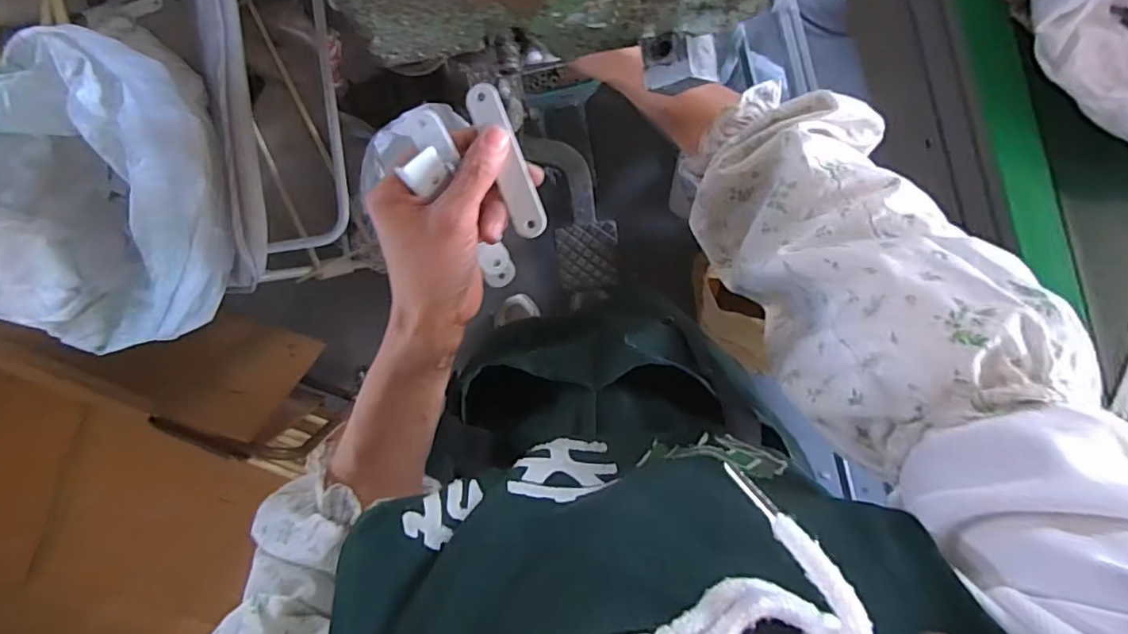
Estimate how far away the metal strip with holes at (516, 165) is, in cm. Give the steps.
Edges: (475, 84), (536, 238)
True size ≈ 9.2 cm
Size in pixels = √((536 − 475)² + (238 − 84)²) = 166 px
Focal length ≈ 580 px
Distance from the camera = focal length × true size / size in pixels = 580 × 9.2 / 166 = 32.1 cm
